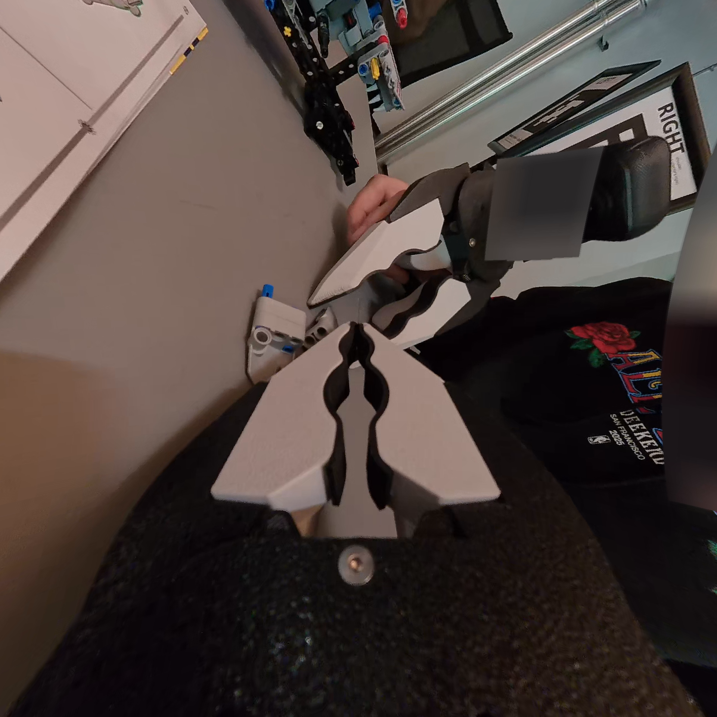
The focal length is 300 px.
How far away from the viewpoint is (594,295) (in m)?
0.359

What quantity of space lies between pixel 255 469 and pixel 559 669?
0.061 meters

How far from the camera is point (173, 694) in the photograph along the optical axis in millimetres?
38

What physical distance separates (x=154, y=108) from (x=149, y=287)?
0.247 ft

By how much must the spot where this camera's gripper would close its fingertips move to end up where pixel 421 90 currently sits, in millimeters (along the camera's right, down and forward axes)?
(709, -2999, 3235)

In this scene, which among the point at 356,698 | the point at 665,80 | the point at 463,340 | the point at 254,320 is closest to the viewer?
the point at 356,698

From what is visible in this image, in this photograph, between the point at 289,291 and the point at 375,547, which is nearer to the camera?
the point at 375,547

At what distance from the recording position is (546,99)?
296.2cm

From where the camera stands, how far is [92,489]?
0.240 feet

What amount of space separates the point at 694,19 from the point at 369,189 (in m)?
4.442

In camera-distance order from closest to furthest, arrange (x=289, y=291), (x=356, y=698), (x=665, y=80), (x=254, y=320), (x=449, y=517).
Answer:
(x=356, y=698)
(x=449, y=517)
(x=254, y=320)
(x=289, y=291)
(x=665, y=80)

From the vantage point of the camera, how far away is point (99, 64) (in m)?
0.099

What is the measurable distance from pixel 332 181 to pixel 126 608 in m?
0.279

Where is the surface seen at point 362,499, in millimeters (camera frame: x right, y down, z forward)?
(3, 83, 176)

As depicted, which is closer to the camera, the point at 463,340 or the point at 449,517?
the point at 449,517

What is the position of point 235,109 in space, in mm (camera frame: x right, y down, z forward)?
(-65, -132, 160)

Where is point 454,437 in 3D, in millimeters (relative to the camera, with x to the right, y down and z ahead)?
(25, 20, 78)

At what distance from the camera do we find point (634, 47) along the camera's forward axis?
267.3cm

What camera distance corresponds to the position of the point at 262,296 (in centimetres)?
13.1

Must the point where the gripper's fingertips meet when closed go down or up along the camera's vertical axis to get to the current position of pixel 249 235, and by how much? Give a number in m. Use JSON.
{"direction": "up", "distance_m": 0.045}

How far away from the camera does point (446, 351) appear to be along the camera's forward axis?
38.7cm

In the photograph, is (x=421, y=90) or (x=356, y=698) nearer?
(x=356, y=698)

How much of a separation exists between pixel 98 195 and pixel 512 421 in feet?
1.120

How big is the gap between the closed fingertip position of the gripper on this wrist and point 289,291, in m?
0.044

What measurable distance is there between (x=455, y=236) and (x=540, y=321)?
8.79 inches

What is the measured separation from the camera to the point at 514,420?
30.9 cm

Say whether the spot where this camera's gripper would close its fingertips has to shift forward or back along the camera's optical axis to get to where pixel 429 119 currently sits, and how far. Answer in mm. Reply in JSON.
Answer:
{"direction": "forward", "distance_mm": 3338}
